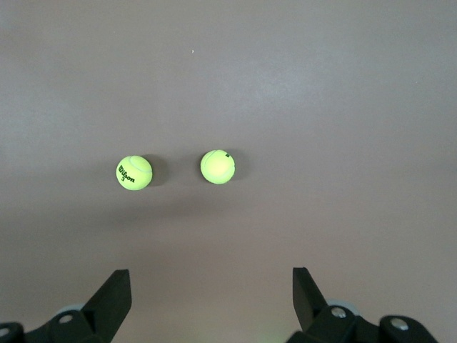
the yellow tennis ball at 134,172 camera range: 0.52 m
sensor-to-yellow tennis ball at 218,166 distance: 0.53 m
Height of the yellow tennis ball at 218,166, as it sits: 0.06 m
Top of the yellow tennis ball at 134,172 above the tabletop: 0.06 m
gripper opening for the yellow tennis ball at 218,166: 0.06 m
